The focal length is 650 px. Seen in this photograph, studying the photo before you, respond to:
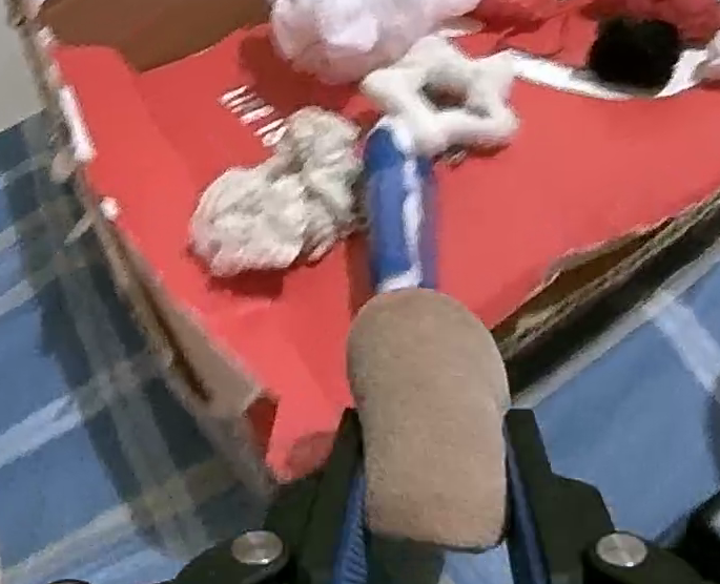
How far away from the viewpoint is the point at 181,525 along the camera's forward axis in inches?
6.41

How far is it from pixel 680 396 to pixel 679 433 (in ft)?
0.04

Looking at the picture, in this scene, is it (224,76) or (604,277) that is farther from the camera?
(224,76)

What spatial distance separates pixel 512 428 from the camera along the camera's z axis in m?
0.11

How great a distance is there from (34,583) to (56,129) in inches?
5.18

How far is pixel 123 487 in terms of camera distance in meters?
0.17

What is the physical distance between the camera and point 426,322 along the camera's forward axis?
0.12 metres

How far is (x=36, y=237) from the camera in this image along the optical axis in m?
0.25

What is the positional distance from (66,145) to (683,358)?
188mm

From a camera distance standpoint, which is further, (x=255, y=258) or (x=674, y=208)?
(x=674, y=208)

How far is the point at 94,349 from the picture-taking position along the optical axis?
0.21m

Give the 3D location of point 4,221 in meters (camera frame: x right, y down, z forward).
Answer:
(-0.162, -0.030, 0.260)

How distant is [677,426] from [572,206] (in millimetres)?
91

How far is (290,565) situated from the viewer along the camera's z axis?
80mm

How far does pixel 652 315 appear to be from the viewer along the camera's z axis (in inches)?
7.05

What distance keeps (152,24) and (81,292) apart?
159 millimetres

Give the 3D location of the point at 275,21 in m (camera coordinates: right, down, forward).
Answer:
(-0.038, -0.113, 0.254)

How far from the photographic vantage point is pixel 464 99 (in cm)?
25.3

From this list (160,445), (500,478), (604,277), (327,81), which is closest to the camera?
(500,478)

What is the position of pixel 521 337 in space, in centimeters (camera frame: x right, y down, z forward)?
(3.6, 1.1, 14.3)

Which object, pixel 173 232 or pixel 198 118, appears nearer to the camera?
pixel 173 232

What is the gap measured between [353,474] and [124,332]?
0.453 feet

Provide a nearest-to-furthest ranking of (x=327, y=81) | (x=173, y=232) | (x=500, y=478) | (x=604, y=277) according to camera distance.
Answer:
(x=500, y=478) → (x=604, y=277) → (x=173, y=232) → (x=327, y=81)
